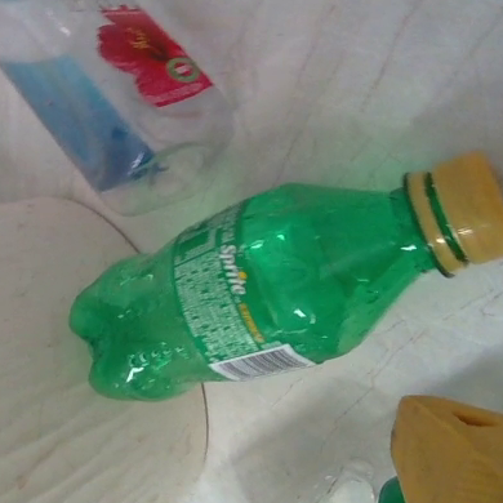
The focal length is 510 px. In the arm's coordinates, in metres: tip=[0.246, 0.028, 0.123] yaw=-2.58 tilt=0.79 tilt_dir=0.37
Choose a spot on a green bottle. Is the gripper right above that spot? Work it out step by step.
Green bottle: pixel (288, 285)
Going straight down, the gripper lands at: (374, 294)
Gap right in the picture ~ -0.020 m
Gap up in the picture ~ 0.002 m
Picture right, in the arm's axes = (cos(yaw), sin(yaw)) = (cos(-2.58), sin(-2.58)) = (-0.846, -0.533)
Picture up, in the arm's axes = (-sin(yaw), cos(yaw)) = (0.533, -0.846)
Move = gap right * picture right + gap up * picture up = -0.020 * (-0.846, -0.533) + 0.002 * (0.533, -0.846) = (0.018, 0.009) m
Target = tip + move = (0.246, 0.028) + (0.018, 0.009) = (0.264, 0.037) m
Length of the move = sqrt(0.018**2 + 0.009**2) = 0.02012 m
Lined up (within 0.02 m)? 0.02012 >= 0.02, so no
